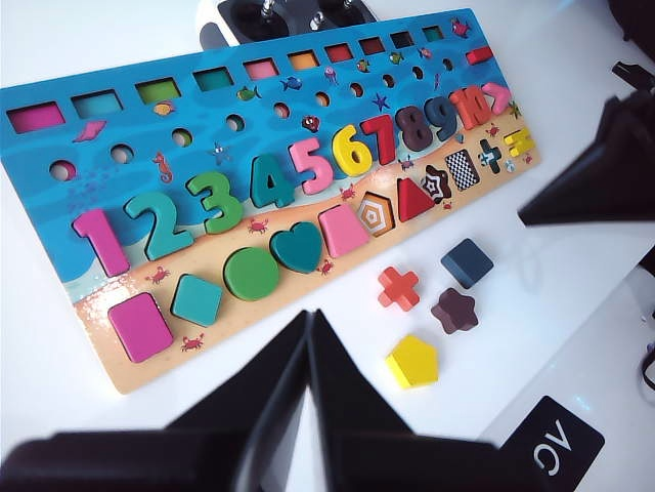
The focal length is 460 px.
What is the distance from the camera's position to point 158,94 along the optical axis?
0.30 metres

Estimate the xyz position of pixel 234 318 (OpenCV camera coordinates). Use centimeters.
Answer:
(-6.3, 4.4, 28.6)

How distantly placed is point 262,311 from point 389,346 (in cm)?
9.3

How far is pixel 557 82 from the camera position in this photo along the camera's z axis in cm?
59.6

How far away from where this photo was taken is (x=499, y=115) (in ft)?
1.53

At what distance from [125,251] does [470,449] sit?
0.26 meters

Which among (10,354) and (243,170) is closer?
(10,354)

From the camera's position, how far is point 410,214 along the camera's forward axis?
367mm

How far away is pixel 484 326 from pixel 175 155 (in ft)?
0.84

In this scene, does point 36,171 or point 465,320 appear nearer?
point 36,171

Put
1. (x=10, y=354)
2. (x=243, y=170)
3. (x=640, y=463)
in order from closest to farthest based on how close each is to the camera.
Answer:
(x=10, y=354) → (x=243, y=170) → (x=640, y=463)

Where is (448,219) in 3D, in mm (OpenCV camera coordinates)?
(98, -24, 404)

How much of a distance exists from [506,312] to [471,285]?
0.04 meters

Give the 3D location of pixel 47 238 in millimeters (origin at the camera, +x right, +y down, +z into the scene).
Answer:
(-154, -5, 250)

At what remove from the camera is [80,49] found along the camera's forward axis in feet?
1.15

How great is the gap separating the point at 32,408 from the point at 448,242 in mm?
305

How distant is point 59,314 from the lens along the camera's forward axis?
0.847 ft

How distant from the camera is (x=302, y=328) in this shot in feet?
0.35

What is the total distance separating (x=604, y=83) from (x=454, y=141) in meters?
0.37

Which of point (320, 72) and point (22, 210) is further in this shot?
point (320, 72)

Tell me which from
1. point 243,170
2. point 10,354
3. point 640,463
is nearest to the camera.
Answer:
point 10,354

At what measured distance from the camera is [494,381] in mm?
338

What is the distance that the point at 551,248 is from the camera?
17.02 inches
